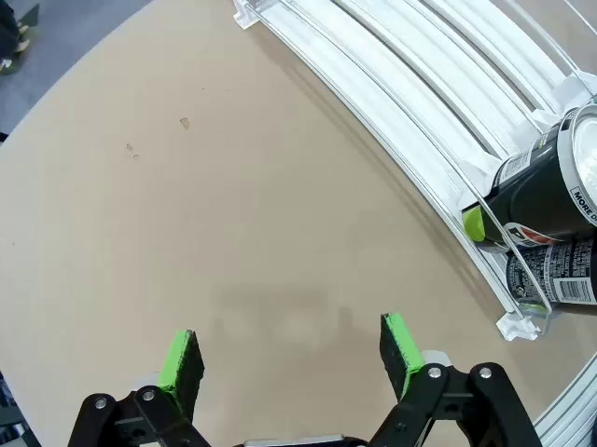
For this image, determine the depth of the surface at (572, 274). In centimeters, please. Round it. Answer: around 14 centimeters
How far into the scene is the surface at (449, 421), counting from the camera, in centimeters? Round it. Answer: around 22 centimeters
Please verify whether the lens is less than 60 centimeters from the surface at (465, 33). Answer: yes
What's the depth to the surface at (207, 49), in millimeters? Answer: around 288 millimeters
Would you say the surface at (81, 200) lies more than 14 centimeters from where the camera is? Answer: yes
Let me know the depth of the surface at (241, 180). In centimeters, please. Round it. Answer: around 26 centimeters
